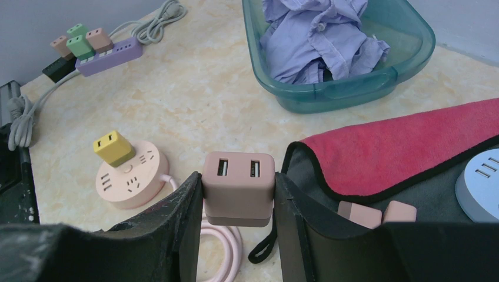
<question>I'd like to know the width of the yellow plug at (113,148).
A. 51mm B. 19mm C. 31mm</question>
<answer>A</answer>
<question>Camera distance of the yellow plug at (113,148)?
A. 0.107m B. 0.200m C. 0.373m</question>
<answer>C</answer>
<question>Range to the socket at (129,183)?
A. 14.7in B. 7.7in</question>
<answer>A</answer>
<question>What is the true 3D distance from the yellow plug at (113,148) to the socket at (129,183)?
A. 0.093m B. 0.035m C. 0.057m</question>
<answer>C</answer>
